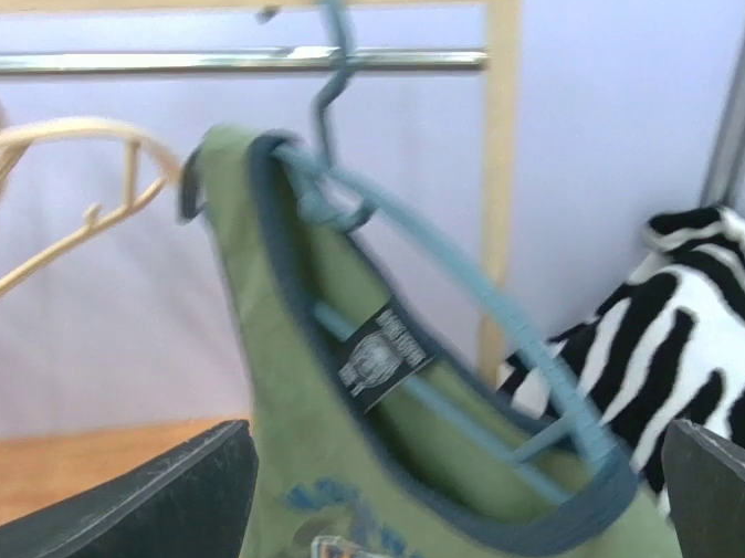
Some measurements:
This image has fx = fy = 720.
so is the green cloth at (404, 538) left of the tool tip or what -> Yes.
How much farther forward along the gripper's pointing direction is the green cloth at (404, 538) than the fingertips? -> 10.0cm.
